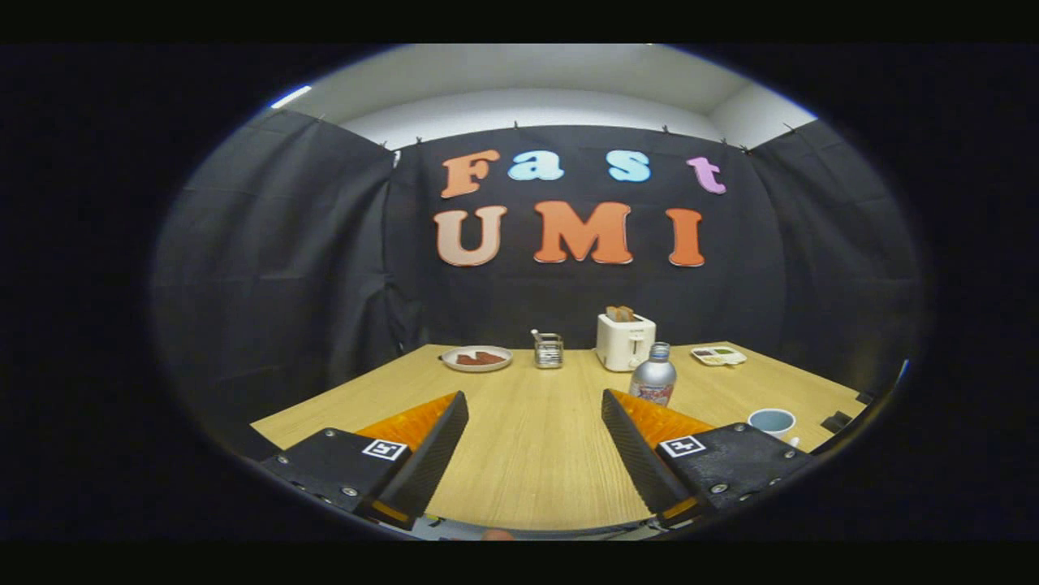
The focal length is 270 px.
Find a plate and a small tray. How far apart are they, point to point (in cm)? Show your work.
Plate: pixel (449, 356), depth ≈ 75.4 cm
Small tray: pixel (712, 354), depth ≈ 65.6 cm
Gap across the image ≈ 79.9 cm
Depth gap = 75.4 − 65.6 = 9.8 cm
Distance = √(gap across the image² + depth gap²) = √(79.9² + 9.8²) = 80.5 cm
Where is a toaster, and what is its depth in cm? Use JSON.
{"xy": [626, 340], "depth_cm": 60.8}
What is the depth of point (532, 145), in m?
0.93
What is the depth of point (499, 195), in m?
0.98
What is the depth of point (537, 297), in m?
1.00
